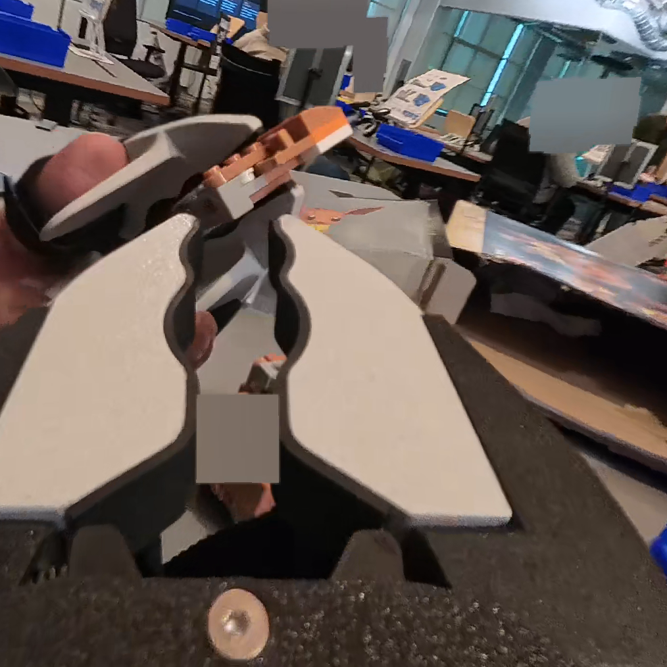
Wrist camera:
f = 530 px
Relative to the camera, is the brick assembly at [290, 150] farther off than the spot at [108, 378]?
Yep.
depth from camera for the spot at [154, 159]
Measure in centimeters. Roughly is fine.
15 centimeters.
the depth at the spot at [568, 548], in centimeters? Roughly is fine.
7 centimeters.
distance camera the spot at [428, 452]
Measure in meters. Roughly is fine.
0.08 meters.
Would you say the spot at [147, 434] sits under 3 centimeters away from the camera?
Nope.
